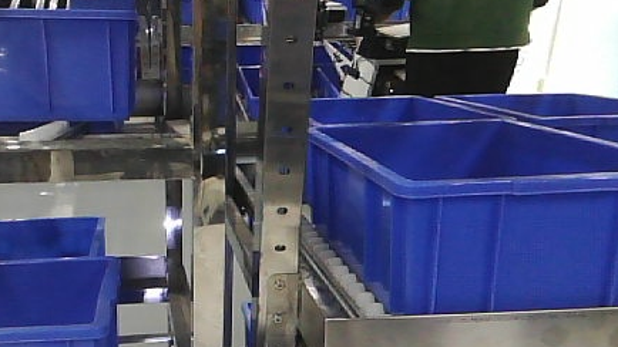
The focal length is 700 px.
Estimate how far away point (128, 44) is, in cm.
113.9
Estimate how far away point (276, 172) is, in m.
0.812
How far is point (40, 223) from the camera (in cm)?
159.8
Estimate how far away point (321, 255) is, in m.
1.079
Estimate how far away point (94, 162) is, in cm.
75.9
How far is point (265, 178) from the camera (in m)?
0.808
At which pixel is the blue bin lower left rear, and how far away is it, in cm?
(12, 239), 156.5 cm
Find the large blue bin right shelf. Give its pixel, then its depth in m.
(467, 212), 0.746 m
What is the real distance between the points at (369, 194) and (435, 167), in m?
0.387
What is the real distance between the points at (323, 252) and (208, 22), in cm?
47.1
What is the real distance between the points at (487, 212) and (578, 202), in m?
0.100
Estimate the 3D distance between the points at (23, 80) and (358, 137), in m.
0.548
